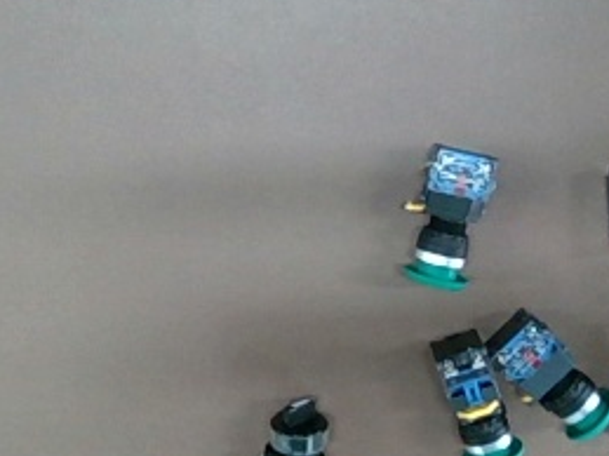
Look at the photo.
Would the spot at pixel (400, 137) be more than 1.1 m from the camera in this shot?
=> no
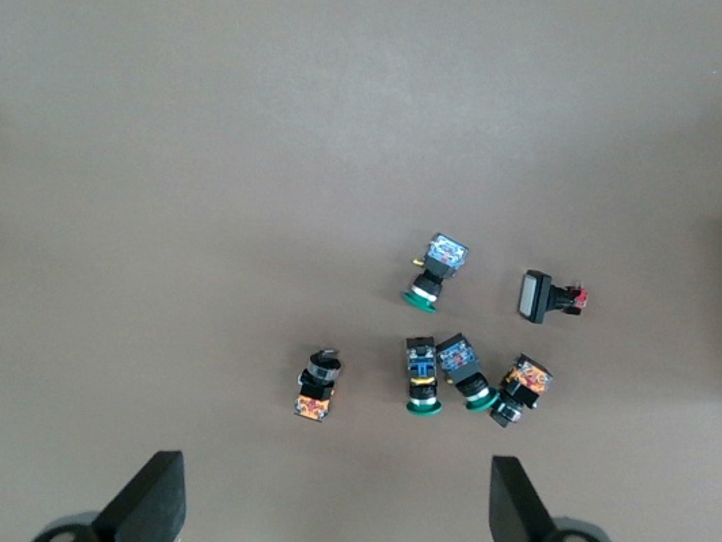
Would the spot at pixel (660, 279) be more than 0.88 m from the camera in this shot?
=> no
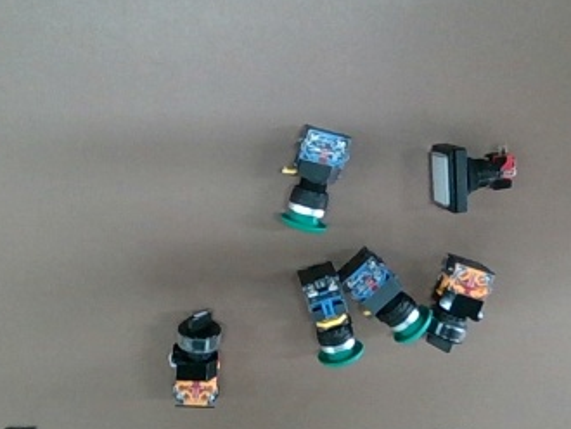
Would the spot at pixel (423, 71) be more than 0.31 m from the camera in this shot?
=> yes
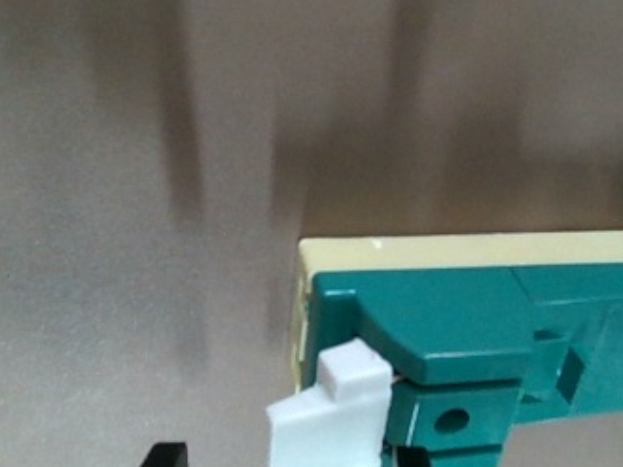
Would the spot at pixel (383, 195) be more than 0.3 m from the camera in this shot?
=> no
